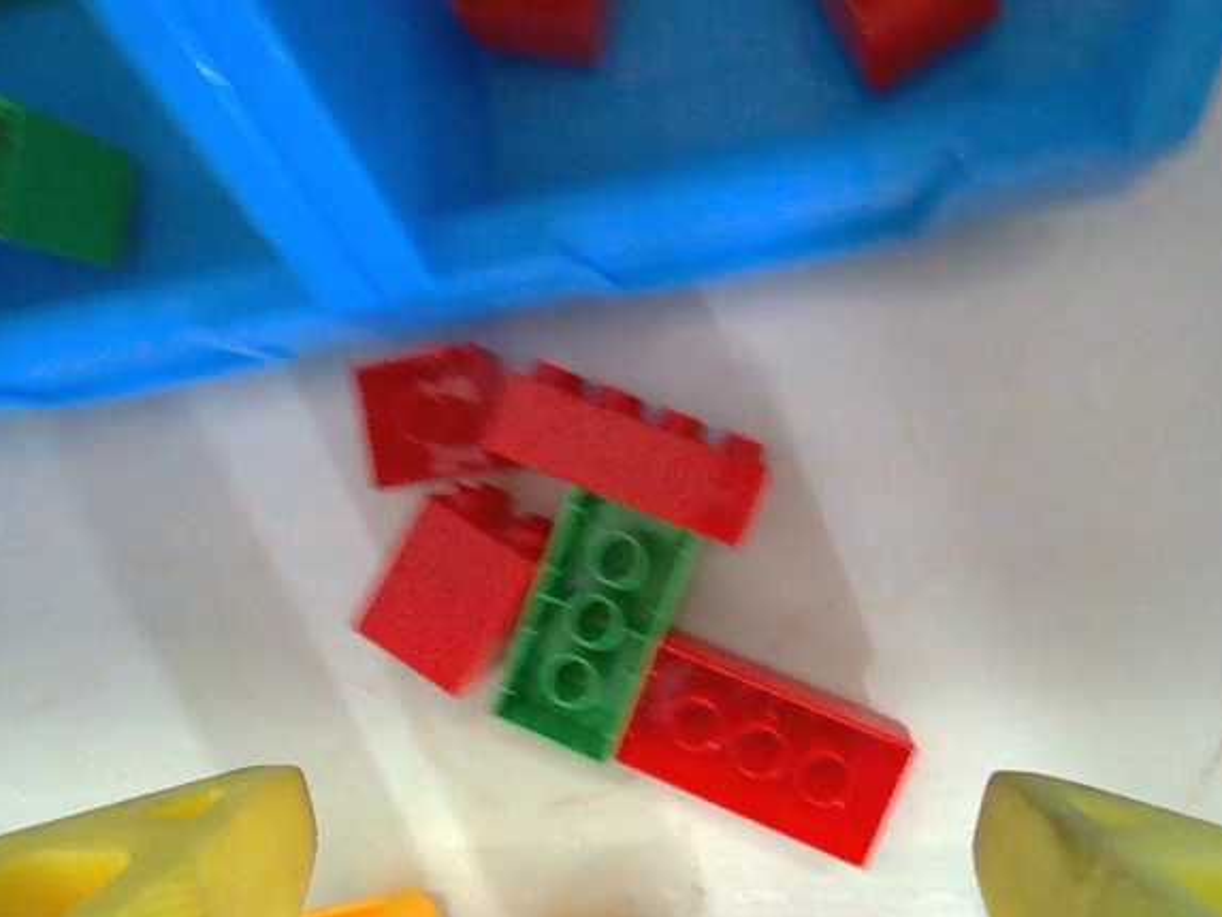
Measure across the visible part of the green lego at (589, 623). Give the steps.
Physical size ≈ 3.3 cm
Opposite edges: (529, 599), (655, 651)
Apparent size = √((655 − 529)² + (651 − 599)²) = 136 px
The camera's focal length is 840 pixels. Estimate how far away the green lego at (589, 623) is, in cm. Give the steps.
Depth = focal length × physical size / apparent size = 840 × 3.3 / 136 = 20.4 cm
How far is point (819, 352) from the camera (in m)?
0.21
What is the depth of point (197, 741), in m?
0.25
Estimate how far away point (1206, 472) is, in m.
0.20
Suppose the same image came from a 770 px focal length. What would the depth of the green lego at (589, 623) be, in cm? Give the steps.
Depth = focal length × physical size / apparent size = 770 × 3.3 / 136 = 18.7 cm
